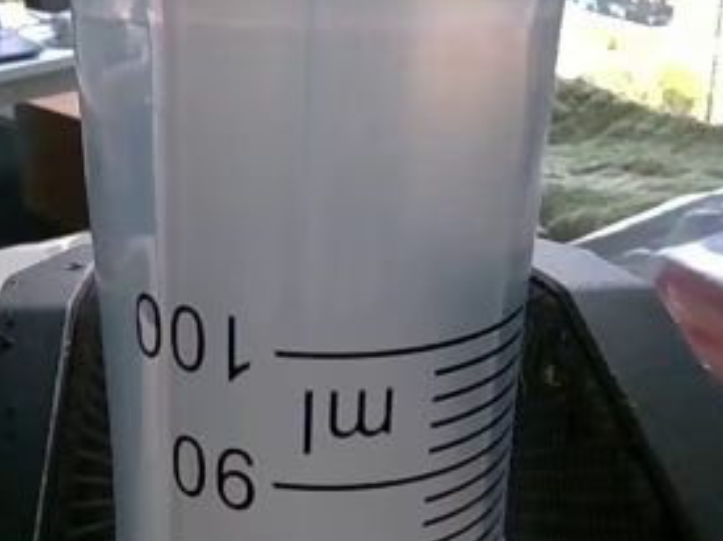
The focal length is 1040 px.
the barrel at (303, 374) camera depth:
0.073 m
pixel (114, 316) camera depth:
0.078 m
pixel (640, 474) distance from lens:
0.067 m
measured depth of pixel (253, 132):
0.069 m
pixel (322, 408) range from camera:
0.073 m
true distance pixel (640, 474) to the barrel at (303, 374):
0.022 m
camera range to pixel (109, 127):
0.074 m
